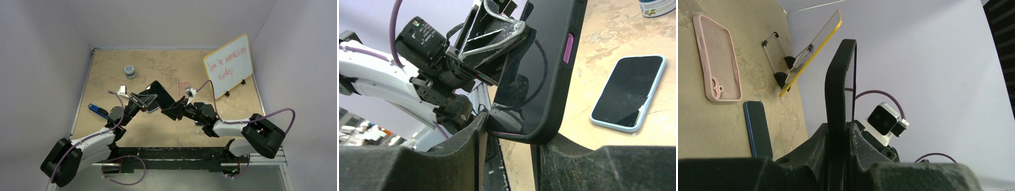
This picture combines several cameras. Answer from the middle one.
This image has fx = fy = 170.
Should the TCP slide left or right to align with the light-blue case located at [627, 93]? right
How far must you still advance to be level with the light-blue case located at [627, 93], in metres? 0.102 metres
